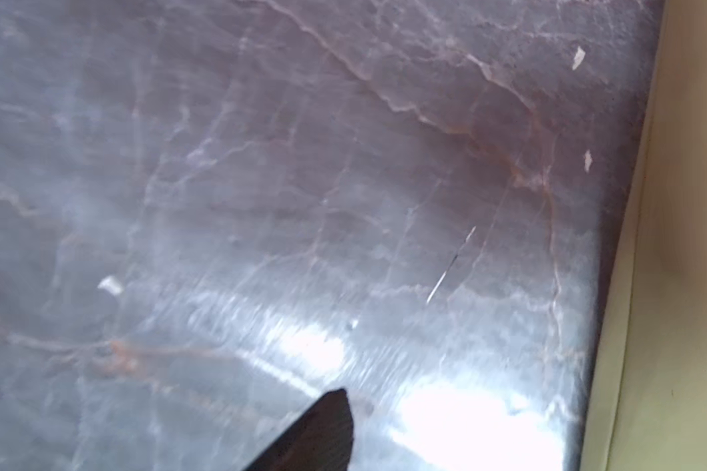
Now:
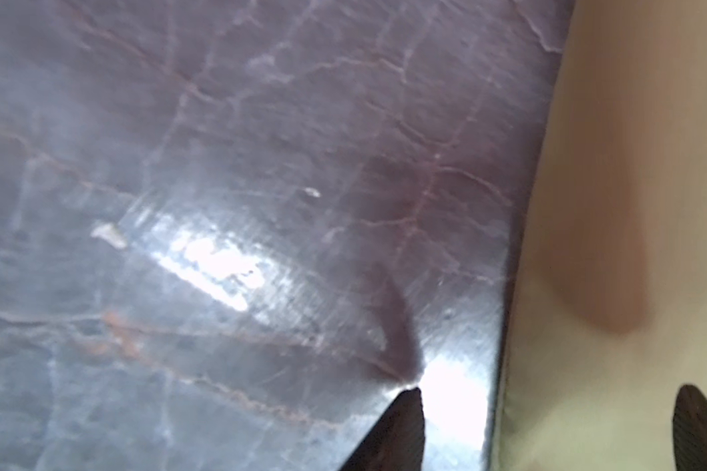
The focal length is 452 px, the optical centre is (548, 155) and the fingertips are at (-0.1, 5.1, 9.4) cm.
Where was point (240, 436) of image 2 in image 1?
[207, 433]
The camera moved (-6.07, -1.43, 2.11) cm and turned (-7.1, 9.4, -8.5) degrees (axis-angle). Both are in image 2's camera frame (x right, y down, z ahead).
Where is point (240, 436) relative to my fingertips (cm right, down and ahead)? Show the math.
Match in image 1: (207, 433)
Lens distortion: small
Without the rotation = (207, 433) rotated by (7.1, -9.4, 8.5) degrees = (62, 335)
Parallax in x = 62 - 240 = -178 px
Pixels from centre = 62 - 548 = -486 px
Depth = (focal length · move right - pixels from centre · move ahead) / parallax = (452 · (-6.07) - (-486) · 2.11) / (-178) = (-2743.64 - (-1025.46)) / (-178) = -1718.18 / (-178) = 9.7 cm
Right of the camera ≈ -6.7 cm
Down from the camera ≈ 5.7 cm
From the fingertips = (right, down, depth) - fingertips = (-6.7, 5.7, 9.7) - (-0.1, 5.1, 9.4) = (-6.6, 0.6, 0.3) cm
Between the fingers? no
